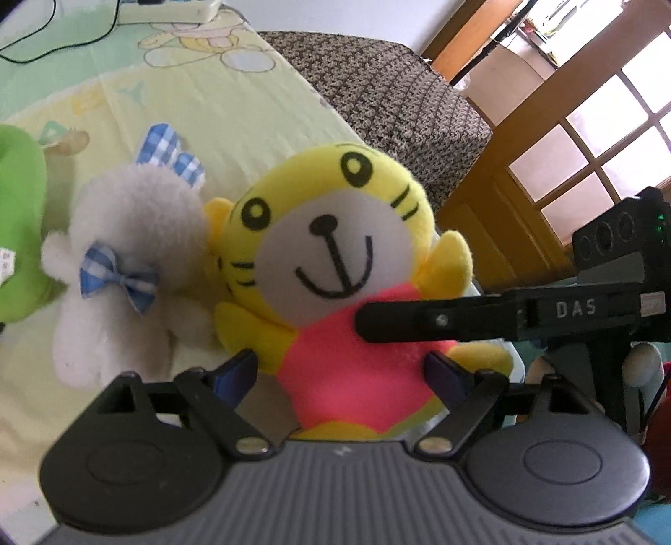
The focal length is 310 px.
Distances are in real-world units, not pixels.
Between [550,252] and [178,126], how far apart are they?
4.578 feet

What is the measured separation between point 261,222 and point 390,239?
0.06m

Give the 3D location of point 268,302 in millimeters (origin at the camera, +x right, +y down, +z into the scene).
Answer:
(-33, 9, 132)

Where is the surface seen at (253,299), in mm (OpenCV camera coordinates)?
(-41, 8, 133)

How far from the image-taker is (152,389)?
0.08 m

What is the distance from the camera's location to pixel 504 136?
42.67 inches

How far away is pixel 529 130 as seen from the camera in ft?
3.28

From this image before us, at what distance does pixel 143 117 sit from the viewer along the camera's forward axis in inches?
8.05

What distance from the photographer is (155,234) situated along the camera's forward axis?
12.4 cm

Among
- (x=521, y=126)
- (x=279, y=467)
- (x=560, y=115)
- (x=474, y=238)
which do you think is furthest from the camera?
(x=474, y=238)

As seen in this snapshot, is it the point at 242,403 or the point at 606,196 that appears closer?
the point at 242,403

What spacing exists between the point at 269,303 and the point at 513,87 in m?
2.35

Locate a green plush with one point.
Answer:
(21, 226)

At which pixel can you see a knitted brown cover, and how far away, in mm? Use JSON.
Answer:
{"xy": [394, 104], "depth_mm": 643}

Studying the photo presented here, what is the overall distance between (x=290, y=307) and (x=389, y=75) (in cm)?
82.7

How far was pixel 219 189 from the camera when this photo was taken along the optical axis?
21.3cm

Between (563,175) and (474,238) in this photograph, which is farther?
(474,238)

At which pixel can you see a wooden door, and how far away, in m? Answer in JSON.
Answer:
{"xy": [587, 159], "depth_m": 0.903}

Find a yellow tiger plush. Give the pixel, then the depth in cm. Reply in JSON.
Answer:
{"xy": [336, 269], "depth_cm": 12.9}

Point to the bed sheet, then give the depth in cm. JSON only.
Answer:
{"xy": [235, 96], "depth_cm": 25.9}

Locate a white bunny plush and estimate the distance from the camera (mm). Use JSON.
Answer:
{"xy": [125, 269], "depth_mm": 121}

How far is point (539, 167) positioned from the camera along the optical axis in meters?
1.10

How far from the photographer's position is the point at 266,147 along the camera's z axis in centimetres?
24.9
